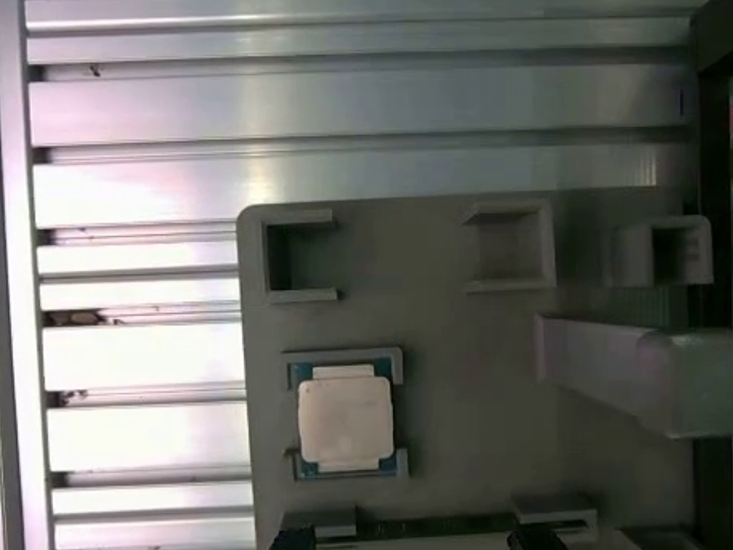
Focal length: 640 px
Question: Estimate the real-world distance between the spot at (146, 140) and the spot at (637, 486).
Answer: 0.29 metres

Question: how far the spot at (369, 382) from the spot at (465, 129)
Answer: 0.13 metres

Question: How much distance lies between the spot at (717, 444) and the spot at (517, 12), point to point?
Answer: 0.23 metres

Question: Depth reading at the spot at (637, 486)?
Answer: 0.30 metres

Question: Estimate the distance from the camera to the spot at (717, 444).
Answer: 0.30 metres

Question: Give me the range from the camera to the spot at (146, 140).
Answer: 0.31 metres

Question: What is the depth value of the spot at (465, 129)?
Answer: 0.31 metres

